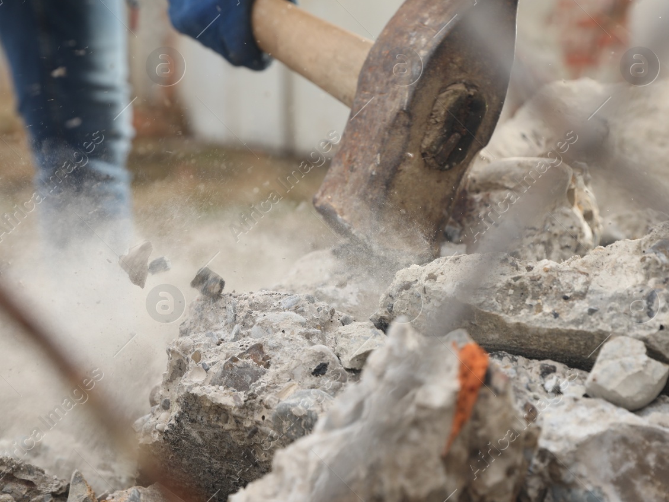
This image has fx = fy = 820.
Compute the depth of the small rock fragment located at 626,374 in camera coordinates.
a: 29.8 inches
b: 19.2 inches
b: 19.2 inches
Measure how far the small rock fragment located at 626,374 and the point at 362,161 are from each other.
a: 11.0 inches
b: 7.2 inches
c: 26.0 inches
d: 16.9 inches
a: 11.0 inches
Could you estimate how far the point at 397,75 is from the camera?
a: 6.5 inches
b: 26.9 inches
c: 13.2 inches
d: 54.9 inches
b: 26.9 inches
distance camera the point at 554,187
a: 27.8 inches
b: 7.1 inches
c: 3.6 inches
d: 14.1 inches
a: 27.8 inches
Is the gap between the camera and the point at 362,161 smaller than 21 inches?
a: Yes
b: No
b: No
